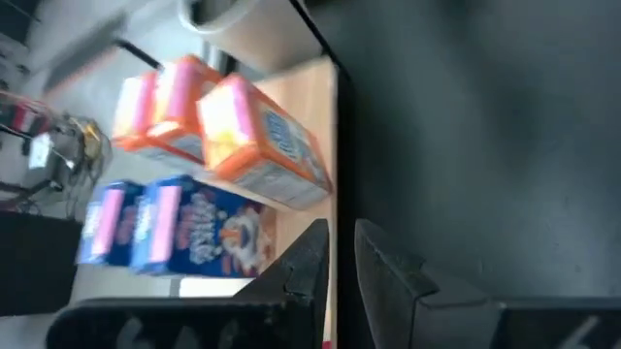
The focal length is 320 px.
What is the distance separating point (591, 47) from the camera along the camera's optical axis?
27.1 cm

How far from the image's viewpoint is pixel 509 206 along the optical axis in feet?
0.875

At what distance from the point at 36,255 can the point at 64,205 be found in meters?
0.681

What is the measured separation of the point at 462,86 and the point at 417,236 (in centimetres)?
15.8

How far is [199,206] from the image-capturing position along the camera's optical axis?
24.6 centimetres

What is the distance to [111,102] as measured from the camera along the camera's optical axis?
8.569 feet

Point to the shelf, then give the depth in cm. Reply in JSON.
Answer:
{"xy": [309, 105], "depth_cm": 35.3}

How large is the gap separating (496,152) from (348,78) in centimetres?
18.9

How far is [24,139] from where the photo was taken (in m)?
2.926

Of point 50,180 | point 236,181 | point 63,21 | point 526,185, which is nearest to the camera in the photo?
point 236,181

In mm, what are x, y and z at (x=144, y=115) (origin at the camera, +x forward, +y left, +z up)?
(284, 154, 56)

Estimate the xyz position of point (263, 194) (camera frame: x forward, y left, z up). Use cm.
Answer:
(26.3, 4.2, -1.4)

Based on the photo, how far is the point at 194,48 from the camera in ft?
7.193

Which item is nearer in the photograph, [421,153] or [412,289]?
[412,289]

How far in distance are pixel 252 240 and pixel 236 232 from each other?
23mm

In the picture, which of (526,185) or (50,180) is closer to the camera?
(526,185)

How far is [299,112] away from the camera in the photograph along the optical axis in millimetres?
357

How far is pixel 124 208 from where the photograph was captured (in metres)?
0.269
